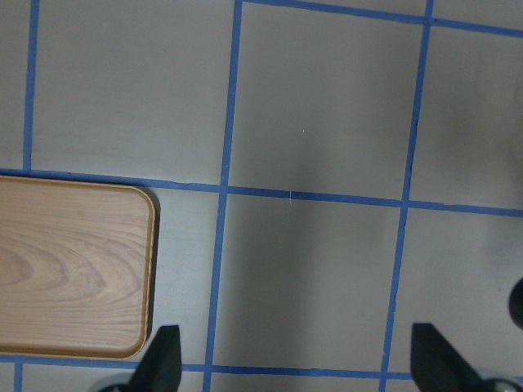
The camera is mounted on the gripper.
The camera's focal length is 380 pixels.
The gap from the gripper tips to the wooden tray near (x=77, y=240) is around 40.0 centimetres.
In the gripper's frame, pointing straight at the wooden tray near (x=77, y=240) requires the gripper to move down.
